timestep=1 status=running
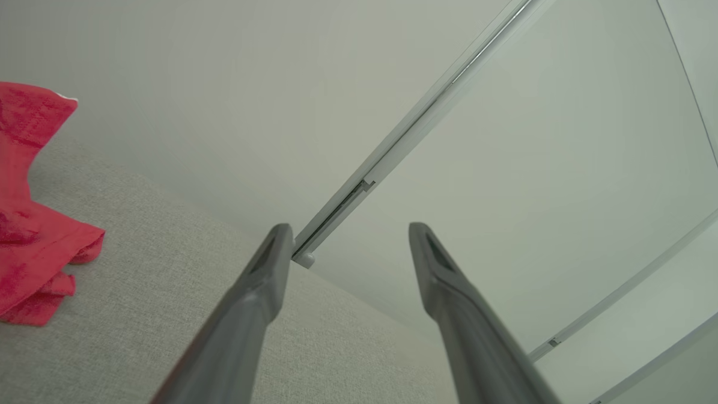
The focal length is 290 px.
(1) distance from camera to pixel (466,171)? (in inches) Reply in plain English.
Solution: The distance from the camera to pixel (466,171) comes out to 30.1 in.
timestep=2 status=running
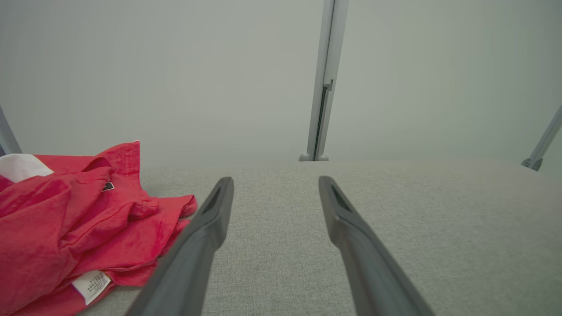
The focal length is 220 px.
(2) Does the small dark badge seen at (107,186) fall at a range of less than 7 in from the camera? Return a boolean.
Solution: False
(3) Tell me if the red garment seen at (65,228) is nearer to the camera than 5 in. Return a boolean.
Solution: False
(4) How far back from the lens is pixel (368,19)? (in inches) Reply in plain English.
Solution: From the viewpoint of this photo, pixel (368,19) is 23.8 in away.
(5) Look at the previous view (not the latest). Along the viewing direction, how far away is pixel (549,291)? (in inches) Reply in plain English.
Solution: Pixel (549,291) sits 39.8 in from the camera.
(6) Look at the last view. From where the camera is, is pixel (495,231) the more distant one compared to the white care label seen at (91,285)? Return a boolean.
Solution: True
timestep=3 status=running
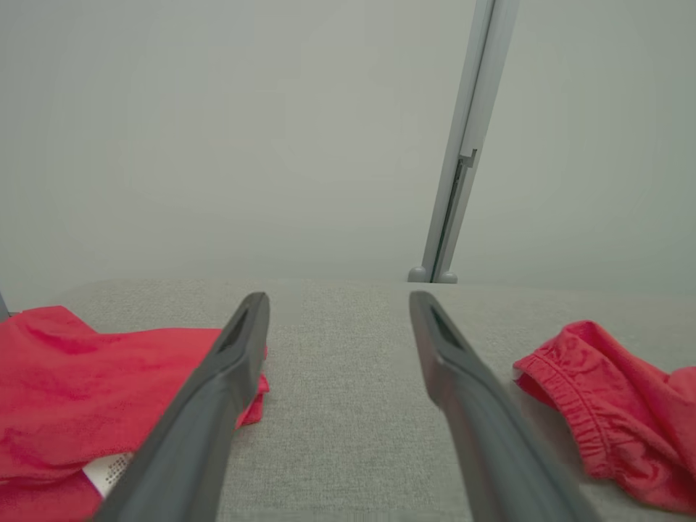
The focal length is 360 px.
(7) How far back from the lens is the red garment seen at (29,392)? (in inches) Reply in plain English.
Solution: The red garment seen at (29,392) appears at a camera distance of 7.8 in.
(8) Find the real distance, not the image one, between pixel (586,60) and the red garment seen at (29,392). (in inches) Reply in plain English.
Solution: The actual distance between pixel (586,60) and the red garment seen at (29,392) is close to 34.0 in.
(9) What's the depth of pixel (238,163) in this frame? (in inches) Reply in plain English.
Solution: Seen from the camera, pixel (238,163) lies at a depth of 26.9 in.
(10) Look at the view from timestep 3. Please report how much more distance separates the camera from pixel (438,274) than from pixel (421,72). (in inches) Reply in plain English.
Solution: The distance from the camera to pixel (438,274) exceeds that to pixel (421,72) by 7.0 in.
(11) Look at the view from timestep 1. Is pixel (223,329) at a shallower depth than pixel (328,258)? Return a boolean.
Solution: True
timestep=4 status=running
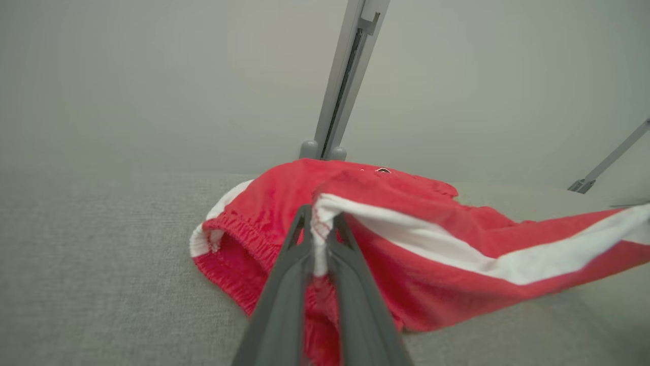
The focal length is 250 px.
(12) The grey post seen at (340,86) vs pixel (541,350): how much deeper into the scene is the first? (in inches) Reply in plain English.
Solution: The additional distance from the camera to the grey post seen at (340,86), beyond pixel (541,350), is 12.9 in.
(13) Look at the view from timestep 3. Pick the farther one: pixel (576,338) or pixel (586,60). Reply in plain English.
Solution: Given pixel (576,338) and pixel (586,60), the farther one from the lens is pixel (586,60).
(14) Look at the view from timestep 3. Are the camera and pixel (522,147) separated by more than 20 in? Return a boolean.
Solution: True
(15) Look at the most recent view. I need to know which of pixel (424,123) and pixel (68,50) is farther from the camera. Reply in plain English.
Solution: Ranking pixel (424,123) and pixel (68,50) by depth, the farther comes out as pixel (424,123).
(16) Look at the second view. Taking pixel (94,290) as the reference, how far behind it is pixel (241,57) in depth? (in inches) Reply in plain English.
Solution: Subtracting the depth of pixel (94,290) from that of pixel (241,57) gives 17.4 in.
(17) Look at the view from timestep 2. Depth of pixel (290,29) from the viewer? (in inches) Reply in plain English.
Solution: The range from the camera to pixel (290,29) is 23.9 in.
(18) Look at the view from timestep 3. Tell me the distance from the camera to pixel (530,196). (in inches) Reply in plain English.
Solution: By my estimate, pixel (530,196) is 28.9 in from the camera.
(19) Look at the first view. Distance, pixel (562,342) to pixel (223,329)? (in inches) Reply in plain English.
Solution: The real-world distance between pixel (562,342) and pixel (223,329) is approximately 58.4 in.
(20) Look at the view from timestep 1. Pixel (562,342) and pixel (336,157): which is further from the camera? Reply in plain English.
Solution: Between pixel (562,342) and pixel (336,157), the one lying at greater depth is pixel (562,342).
